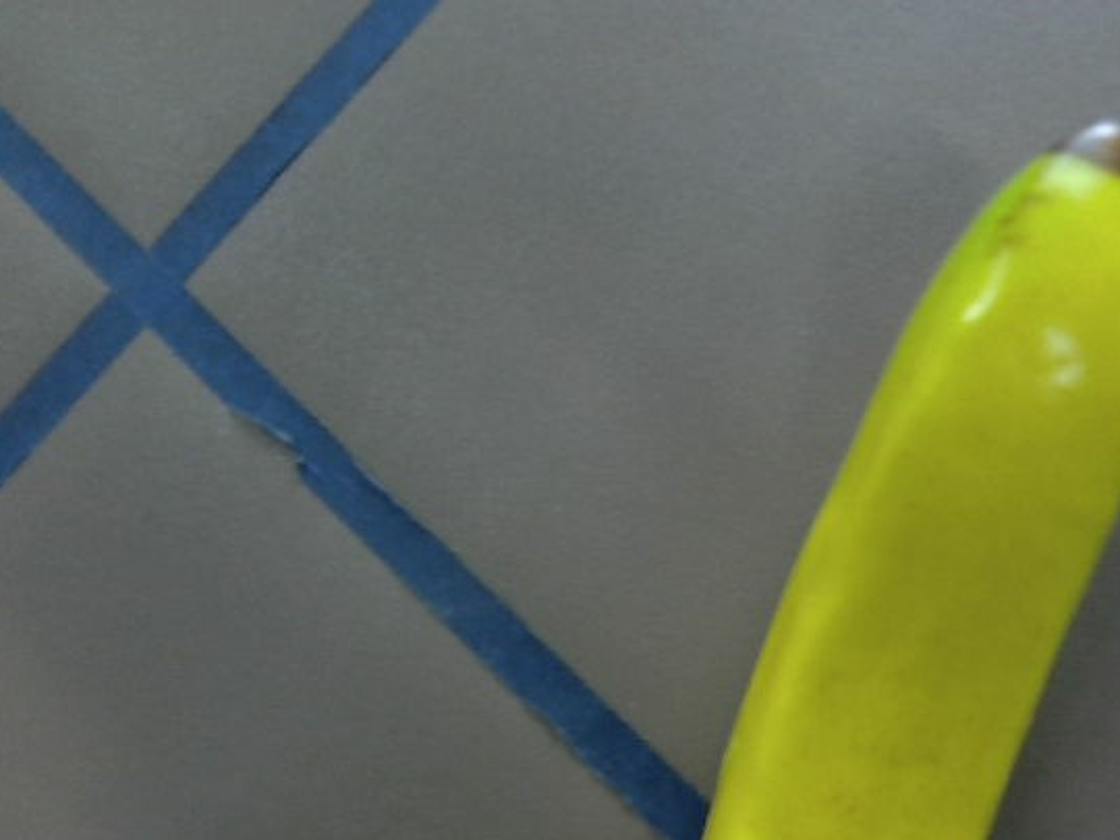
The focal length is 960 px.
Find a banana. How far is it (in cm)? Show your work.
Position in the image: (955, 544)
Edge pixels: (810, 528), (1066, 626)
Size in the image = sqrt((1066 - 810)**2 + (626 - 528)**2) = 274 px
Real size ~ 3.7 cm
Distance = focal length * real size / size in the image = 960 * 3.7 / 274 = 13.0 cm
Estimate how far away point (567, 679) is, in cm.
16.6
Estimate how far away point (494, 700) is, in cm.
16.7
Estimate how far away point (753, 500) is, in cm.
16.5
